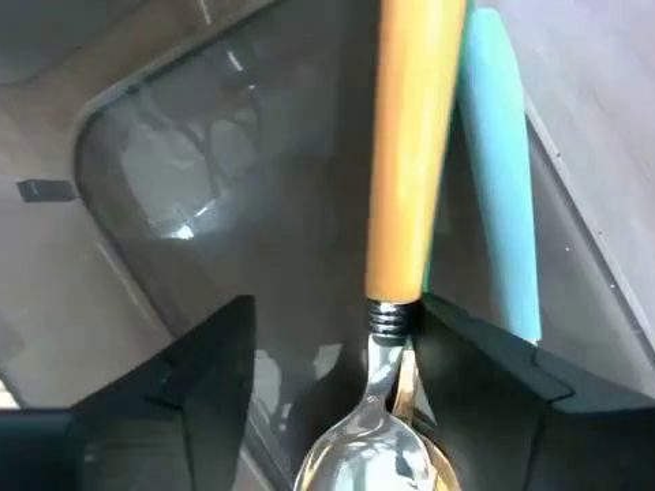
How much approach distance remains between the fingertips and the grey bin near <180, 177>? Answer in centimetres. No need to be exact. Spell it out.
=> three centimetres
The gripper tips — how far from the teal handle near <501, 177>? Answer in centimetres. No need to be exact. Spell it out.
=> five centimetres
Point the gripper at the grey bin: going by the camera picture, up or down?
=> up
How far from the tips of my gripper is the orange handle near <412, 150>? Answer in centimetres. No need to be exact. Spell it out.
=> four centimetres
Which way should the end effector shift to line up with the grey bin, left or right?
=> left
